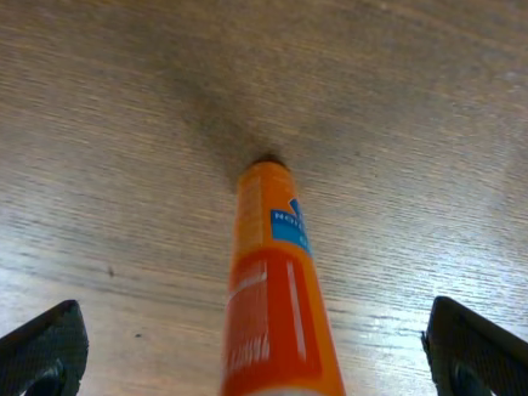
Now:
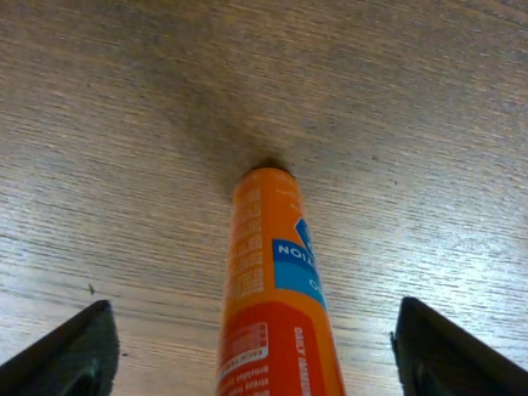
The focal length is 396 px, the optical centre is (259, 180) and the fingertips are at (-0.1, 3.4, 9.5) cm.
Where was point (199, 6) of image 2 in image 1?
[212, 28]
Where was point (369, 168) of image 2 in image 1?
[353, 162]
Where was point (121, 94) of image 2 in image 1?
[145, 98]
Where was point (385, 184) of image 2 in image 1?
[367, 176]
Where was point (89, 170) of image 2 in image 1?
[114, 163]
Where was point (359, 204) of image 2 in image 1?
[346, 195]
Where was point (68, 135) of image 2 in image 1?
[99, 133]
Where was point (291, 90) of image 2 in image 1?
[287, 96]
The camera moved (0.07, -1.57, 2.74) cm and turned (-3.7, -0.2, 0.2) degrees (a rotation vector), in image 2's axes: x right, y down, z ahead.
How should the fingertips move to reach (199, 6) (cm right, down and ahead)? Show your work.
Same point in image 1: (212, 28)
Lens distortion: small, but the point shifts too little to triangulate reliably
Depth: about 13.2 cm
Right of the camera = (x - centre x) * depth / focal length = (199 - 259) * 13.2 / 396 = -2.0 cm
Down from the camera = (y - centre y) * depth / focal length = (6 - 180) * 13.2 / 396 = -5.8 cm
Offset = (right, down, depth) - fingertips = (-2.0, -5.8, 13.2) - (-0.1, 3.4, 9.5) = (-1.9, -9.2, 3.7) cm
Between the fingers? no
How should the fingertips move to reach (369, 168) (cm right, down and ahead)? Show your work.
Same point in image 1: (353, 162)
Lens distortion: small
With the camera's turn undone = (353, 162) rotated by (3.7, 0.2, -0.2) degrees = (355, 136)
Parallax in y = 136 - 168 = -32 px
Pixels from centre = 136 - 180 = -44 px
Depth = (focal length * move down - pixels from centre * move ahead) / parallax = (396 * (-1.57) - (-44) * 2.74) / (-32) = (-621.72 - (-120.56)) / (-32) = -501.16 / (-32) = 15.7 cm
Right of the camera = (x - centre x) * depth / focal length = (369 - 259) * 15.7 / 396 = 4.4 cm
Down from the camera = (y - centre y) * depth / focal length = (168 - 180) * 15.7 / 396 = -0.5 cm
Offset = (right, down, depth) - fingertips = (4.4, -0.5, 15.7) - (-0.1, 3.4, 9.5) = (4.5, -3.9, 6.2) cm
Between the fingers? no
